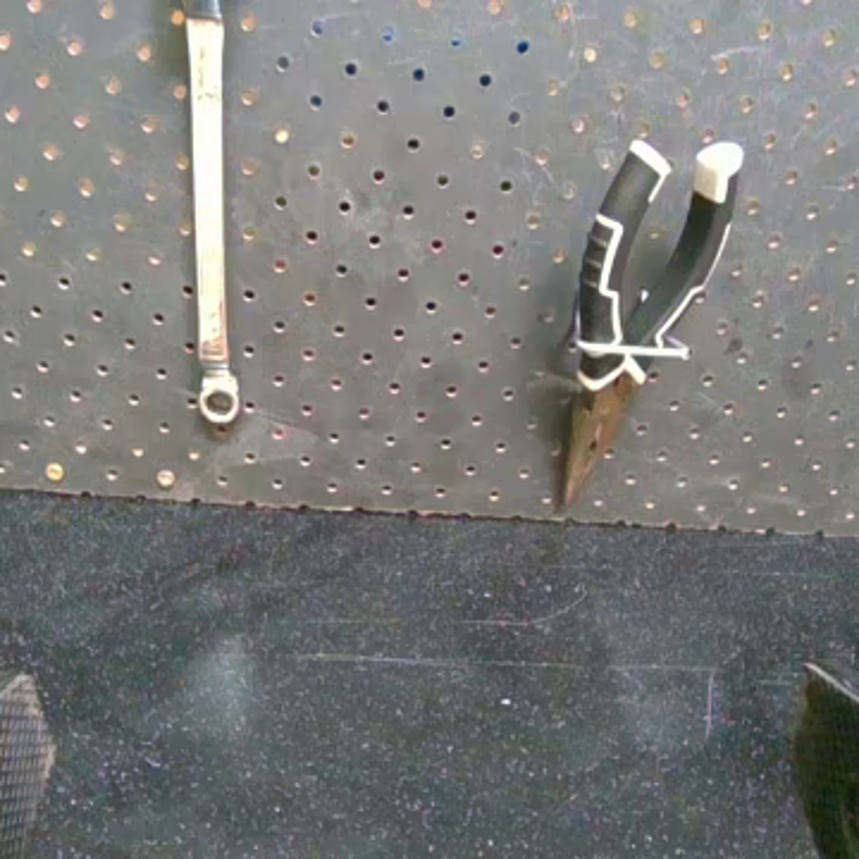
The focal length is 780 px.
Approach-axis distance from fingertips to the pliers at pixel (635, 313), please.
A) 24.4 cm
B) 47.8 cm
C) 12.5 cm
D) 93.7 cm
A)
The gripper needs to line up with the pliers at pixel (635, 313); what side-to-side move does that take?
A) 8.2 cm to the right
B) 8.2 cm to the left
A)
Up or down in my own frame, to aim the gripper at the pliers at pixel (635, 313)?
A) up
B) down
B)
